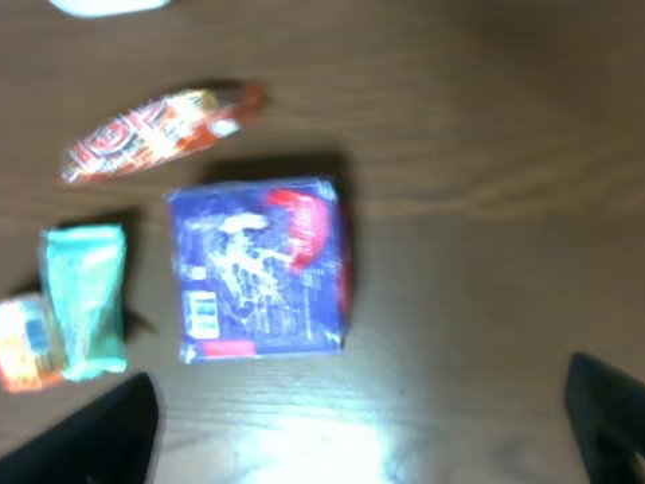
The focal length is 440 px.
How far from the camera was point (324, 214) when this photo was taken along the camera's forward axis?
1.003ft

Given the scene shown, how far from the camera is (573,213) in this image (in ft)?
1.094

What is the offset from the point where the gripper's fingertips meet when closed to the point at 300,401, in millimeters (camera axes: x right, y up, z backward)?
(-24, -100, -275)

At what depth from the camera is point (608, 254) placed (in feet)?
1.085

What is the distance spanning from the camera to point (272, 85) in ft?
1.184

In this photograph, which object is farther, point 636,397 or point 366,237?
point 366,237

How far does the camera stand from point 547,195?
33.5 centimetres

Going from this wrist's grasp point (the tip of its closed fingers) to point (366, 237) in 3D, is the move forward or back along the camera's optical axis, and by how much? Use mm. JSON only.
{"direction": "forward", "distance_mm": 261}

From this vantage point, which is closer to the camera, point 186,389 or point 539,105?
point 539,105

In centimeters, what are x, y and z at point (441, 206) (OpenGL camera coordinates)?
(9.6, 2.9, -34.7)

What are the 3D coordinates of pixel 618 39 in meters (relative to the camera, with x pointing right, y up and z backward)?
(0.232, 0.158, -0.323)

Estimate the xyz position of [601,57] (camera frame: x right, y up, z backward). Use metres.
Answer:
(0.219, 0.145, -0.325)

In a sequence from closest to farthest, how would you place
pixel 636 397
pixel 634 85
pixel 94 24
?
pixel 636 397 → pixel 634 85 → pixel 94 24

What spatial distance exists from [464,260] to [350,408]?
15.5 cm

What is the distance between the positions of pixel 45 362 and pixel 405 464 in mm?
303

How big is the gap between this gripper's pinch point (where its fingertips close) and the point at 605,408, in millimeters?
50

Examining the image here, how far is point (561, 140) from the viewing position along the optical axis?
0.332 meters

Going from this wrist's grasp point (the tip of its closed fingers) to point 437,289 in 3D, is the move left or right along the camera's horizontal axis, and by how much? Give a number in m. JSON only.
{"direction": "right", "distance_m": 0.088}

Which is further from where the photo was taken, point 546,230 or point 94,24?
point 94,24

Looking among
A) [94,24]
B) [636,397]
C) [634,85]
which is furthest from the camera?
[94,24]

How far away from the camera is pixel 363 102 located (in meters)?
0.352

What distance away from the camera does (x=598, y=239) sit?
13.05 inches

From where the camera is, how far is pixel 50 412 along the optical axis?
403 mm

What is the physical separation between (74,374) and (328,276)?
230 mm

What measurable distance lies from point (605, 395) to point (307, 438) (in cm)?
33.1

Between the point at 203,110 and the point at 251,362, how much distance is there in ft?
0.684

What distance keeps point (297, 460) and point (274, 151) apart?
262 mm
